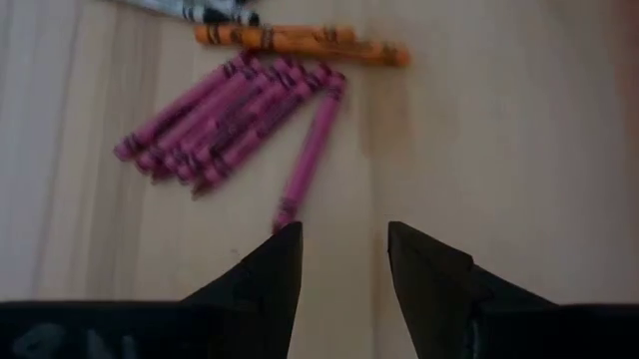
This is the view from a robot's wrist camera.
To get the outermost magenta crayon near (227, 163) farther from the gripper, should someone slide it left or right in the camera image?
left
If the gripper slid straight sideways into the orange crayon near (256, 38), which side of the orange crayon near (256, 38), as the camera sees it, would take the hit, left or right?
right
Could a small leftward step, from the camera's view, help line the gripper up with the orange crayon near (256, 38)?
yes
Which direction in the picture, left or right, would the outermost magenta crayon near (227, 163) travel if it were pushed directly away from the gripper?
left
